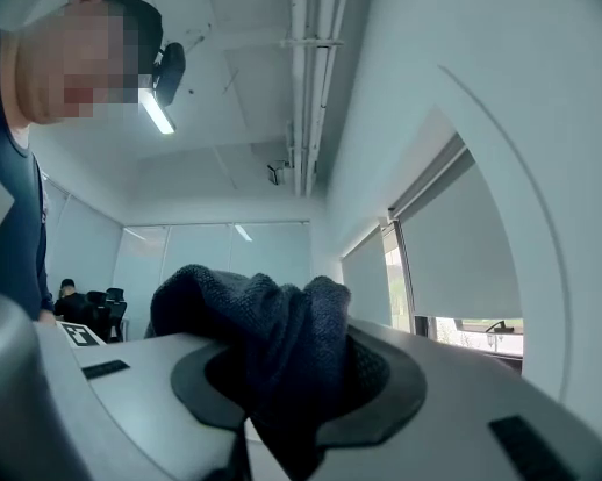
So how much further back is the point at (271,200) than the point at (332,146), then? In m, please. 0.51
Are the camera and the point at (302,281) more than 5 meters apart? No
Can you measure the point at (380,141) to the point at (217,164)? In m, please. 3.02
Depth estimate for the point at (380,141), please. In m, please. 0.82
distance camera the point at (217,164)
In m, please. 2.93
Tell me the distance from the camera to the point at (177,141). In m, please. 2.54
